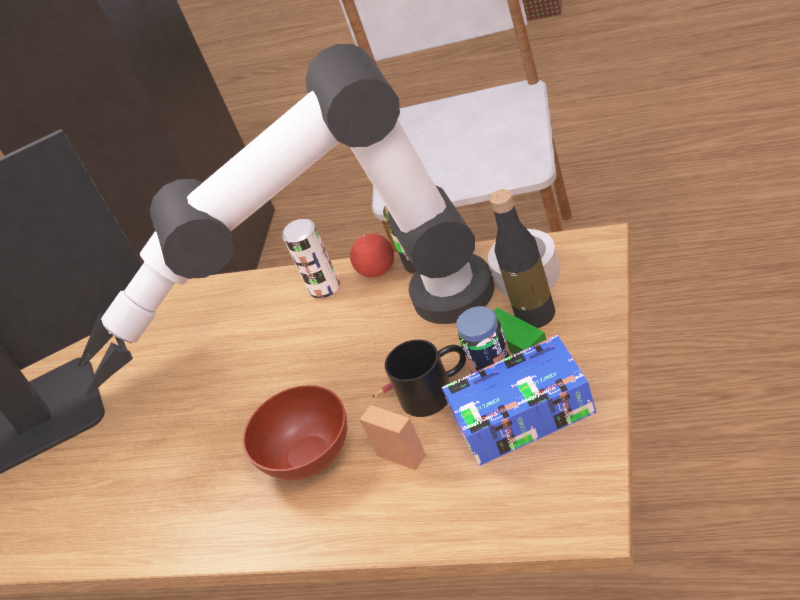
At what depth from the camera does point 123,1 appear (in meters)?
2.891

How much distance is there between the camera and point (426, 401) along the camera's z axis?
5.370ft

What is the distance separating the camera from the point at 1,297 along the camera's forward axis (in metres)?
1.739

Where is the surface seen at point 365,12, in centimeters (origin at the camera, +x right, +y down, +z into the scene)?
(-8.3, -69.3, 283.7)

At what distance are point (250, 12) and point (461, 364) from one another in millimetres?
3308

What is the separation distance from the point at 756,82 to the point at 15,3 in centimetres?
206.4

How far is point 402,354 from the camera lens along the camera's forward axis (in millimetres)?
1672

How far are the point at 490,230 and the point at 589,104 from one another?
59.0 centimetres

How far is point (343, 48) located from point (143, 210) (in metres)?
1.810

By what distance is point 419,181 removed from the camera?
1629mm

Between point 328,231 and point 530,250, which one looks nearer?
point 530,250

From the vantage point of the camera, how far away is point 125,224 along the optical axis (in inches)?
129.54

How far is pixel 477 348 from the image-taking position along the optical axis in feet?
5.196

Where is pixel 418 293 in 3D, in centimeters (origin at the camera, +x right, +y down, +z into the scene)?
(2.8, -1.0, 179.1)

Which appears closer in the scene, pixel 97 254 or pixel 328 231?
pixel 97 254

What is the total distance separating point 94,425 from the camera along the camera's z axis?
6.027ft
